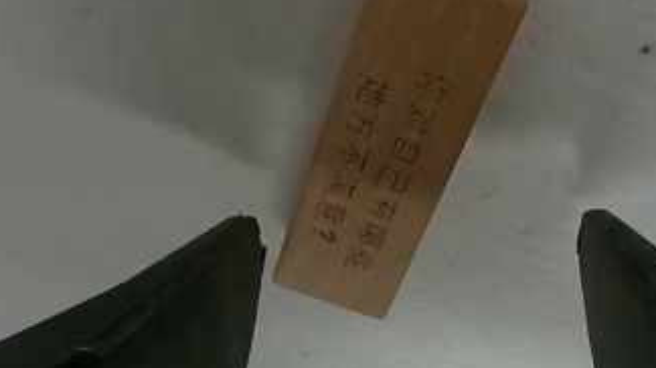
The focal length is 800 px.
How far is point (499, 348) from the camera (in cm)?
18.7
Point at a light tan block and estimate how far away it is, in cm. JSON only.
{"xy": [399, 122], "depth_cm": 13.9}
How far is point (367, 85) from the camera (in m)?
0.136
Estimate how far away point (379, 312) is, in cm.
16.6
